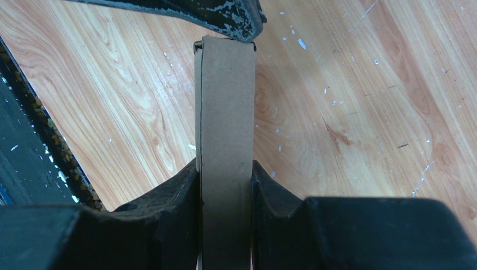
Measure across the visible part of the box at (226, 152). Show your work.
Actual span ≈ 2.4 cm
Opposite edges: (196, 152), (252, 152)
Span in pixels = 252 - 196 = 56 px
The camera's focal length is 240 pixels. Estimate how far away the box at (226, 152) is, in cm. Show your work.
Depth = focal length · actual span / span in pixels = 240 · 2.4 / 56 = 10.3 cm
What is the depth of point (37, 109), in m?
0.215
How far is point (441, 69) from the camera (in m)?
0.167
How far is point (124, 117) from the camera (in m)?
0.200
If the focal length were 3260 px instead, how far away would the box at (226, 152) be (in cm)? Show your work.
Depth = focal length · actual span / span in pixels = 3260 · 2.4 / 56 = 139.7 cm
